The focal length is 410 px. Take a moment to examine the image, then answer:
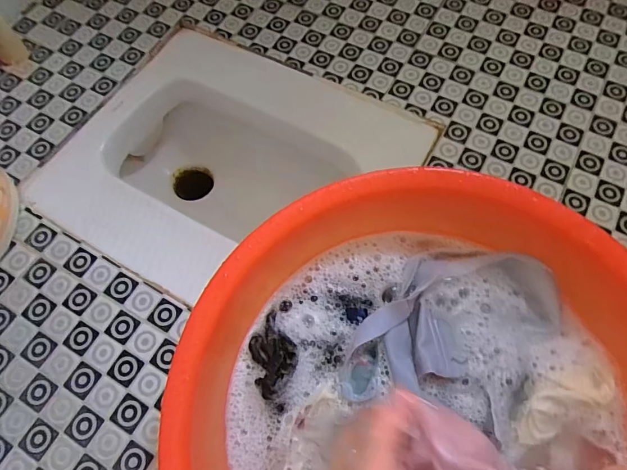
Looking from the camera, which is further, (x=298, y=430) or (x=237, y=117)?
(x=237, y=117)

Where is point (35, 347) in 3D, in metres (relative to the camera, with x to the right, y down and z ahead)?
(-0.333, 0.134, 0.491)

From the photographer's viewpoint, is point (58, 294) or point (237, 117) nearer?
point (58, 294)

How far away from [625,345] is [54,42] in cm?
94.0

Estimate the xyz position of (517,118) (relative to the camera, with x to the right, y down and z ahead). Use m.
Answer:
(0.306, -0.174, 0.615)

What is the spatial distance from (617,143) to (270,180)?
0.55 meters

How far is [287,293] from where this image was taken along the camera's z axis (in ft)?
1.49

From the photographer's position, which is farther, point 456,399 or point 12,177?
point 12,177

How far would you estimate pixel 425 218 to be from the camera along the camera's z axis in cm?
46.9

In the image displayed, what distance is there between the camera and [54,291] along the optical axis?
520mm

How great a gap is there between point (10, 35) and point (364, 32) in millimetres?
612

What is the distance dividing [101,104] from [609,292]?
0.74m

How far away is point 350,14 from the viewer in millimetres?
726

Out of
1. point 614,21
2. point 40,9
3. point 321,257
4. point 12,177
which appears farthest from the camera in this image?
point 40,9

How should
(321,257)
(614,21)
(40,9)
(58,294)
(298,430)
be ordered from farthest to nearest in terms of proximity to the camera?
1. (40,9)
2. (614,21)
3. (58,294)
4. (321,257)
5. (298,430)

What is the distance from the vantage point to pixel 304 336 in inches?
16.88

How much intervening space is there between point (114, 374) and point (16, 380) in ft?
0.38

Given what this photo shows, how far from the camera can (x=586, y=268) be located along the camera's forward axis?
41.0cm

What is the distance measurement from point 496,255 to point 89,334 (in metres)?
0.49

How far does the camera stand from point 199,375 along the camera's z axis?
35.4cm

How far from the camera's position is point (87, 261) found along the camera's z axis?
538 mm

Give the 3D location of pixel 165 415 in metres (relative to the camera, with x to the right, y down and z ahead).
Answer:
(-0.118, 0.144, 0.328)

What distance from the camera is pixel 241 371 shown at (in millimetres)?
417
